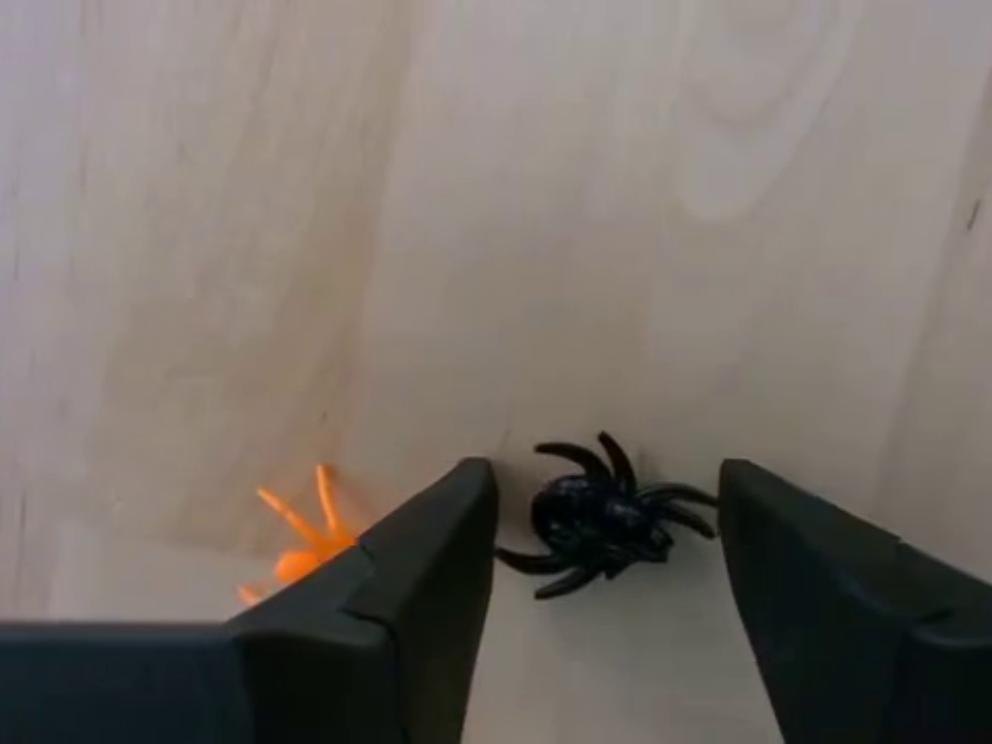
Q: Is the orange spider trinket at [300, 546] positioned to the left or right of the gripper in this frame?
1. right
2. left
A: 2. left
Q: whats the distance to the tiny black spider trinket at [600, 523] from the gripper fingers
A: 6 millimetres
